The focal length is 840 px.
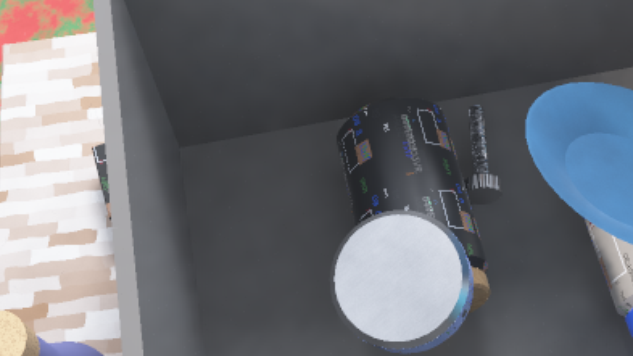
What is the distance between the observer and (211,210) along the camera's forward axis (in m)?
0.646

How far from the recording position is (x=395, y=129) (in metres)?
0.577

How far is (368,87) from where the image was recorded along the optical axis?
25.53 inches

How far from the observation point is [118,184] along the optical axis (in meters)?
0.411

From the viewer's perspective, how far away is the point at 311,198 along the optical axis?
64.6 centimetres

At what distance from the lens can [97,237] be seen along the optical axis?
2.106 ft

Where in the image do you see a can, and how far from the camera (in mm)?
(401, 282), 494 mm

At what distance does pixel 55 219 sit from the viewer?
2.136 feet

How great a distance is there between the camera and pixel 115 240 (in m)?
0.396
